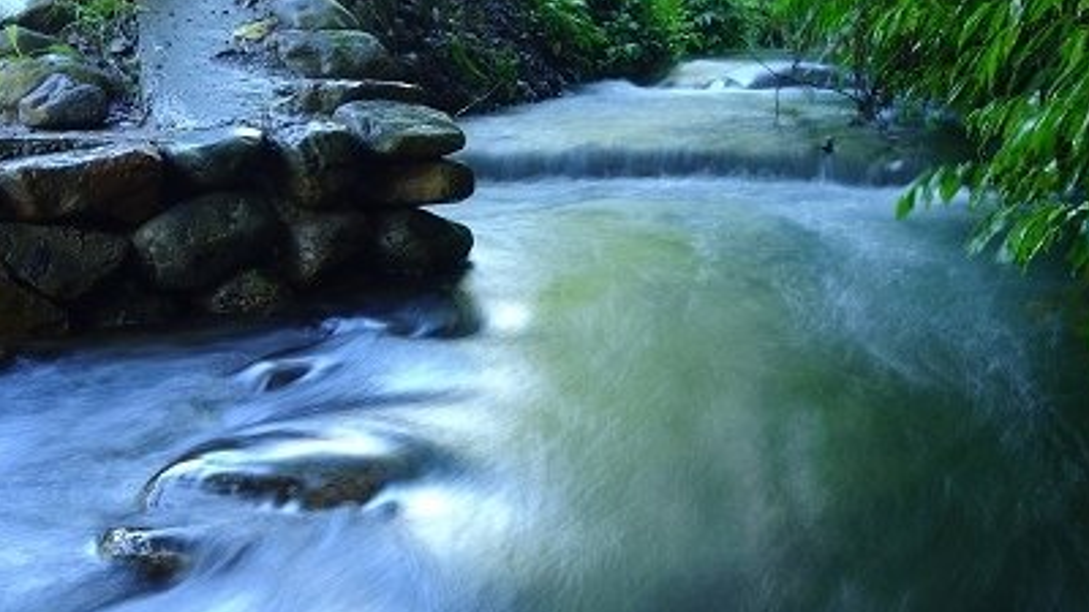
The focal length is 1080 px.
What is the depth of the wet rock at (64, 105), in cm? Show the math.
Endpoints: (19, 102), (111, 102)
Actual size ≈ 36.4 cm
Size in pixels = 111 - 19 = 92 px
Distance = focal length · actual size / size in pixels = 1080 · 36.4 / 92 = 427.3 cm
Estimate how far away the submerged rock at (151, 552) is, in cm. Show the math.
Endpoints: (96, 547), (192, 556)
Actual size ≈ 21.5 cm
Size in pixels = √((192 - 96)² + (556 - 547)²) = 96 px
Distance = focal length · actual size / size in pixels = 1080 · 21.5 / 96 = 241.9 cm
